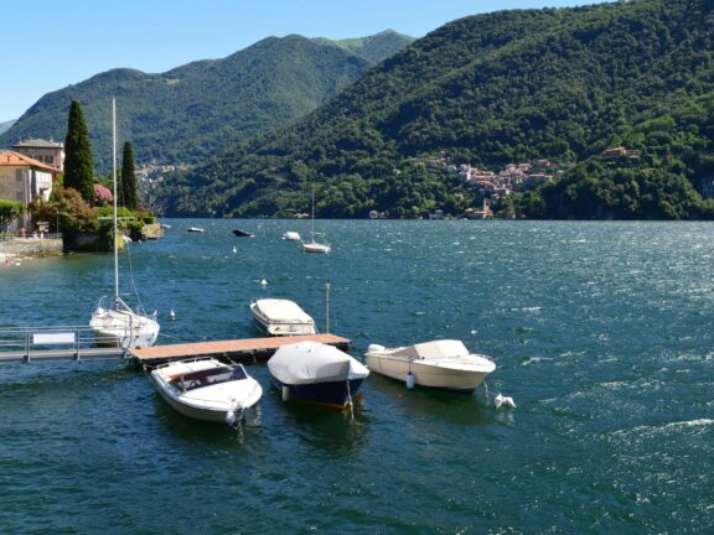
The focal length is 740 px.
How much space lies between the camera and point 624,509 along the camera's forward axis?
1876 cm

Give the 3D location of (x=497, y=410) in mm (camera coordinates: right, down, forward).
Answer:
(5303, 5398, 27525)

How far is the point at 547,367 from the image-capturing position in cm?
3420

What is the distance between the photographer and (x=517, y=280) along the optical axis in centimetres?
6985

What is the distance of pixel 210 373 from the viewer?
89.7 feet

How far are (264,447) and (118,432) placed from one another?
5.24 m

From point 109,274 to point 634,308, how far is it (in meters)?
48.3

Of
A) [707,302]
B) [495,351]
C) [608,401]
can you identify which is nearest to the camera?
[608,401]

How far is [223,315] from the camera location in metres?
50.9

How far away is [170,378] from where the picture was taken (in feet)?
91.0

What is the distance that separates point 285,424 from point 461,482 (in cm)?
783

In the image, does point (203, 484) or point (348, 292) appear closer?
point (203, 484)

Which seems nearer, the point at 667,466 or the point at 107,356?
the point at 667,466

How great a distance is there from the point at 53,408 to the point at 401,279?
153 feet

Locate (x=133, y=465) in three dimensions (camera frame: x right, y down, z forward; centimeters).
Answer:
(-661, 586, 2220)

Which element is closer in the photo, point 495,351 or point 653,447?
point 653,447

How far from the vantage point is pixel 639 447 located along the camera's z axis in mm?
23167

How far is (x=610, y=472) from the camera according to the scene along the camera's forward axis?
21.2 metres

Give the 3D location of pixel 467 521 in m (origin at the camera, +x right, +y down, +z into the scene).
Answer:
(2.76, 6.34, 18.21)

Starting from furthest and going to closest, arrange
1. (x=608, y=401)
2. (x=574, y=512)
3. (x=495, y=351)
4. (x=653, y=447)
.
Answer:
(x=495, y=351)
(x=608, y=401)
(x=653, y=447)
(x=574, y=512)

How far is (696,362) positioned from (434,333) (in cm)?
1448

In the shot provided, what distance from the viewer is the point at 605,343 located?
129ft

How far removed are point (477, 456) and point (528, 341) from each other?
729 inches
